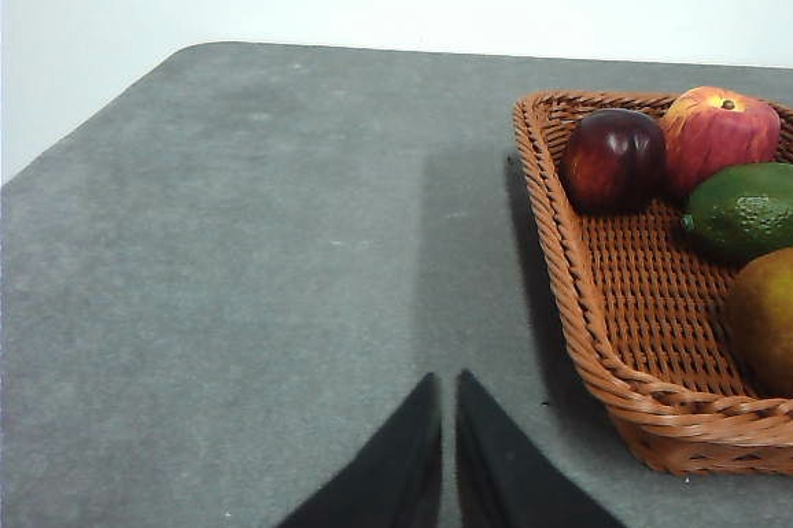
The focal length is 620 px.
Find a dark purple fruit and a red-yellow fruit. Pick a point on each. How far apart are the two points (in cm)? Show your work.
Dark purple fruit: pixel (611, 158), depth ≈ 36.3 cm
Red-yellow fruit: pixel (720, 135), depth ≈ 36.0 cm
Gap across the image ≈ 6.3 cm
Depth gap = 36.3 − 36.0 = 0.3 cm
Total distance = √(gap across the image² + depth gap²) = √(6.3² + 0.3²) = 6.3 cm
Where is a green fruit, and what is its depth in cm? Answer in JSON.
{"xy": [759, 207], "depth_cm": 32.3}
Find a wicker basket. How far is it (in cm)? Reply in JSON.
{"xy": [589, 307], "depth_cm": 23.1}
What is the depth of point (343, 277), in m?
0.338
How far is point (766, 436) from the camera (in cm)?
19.0
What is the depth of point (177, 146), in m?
0.466
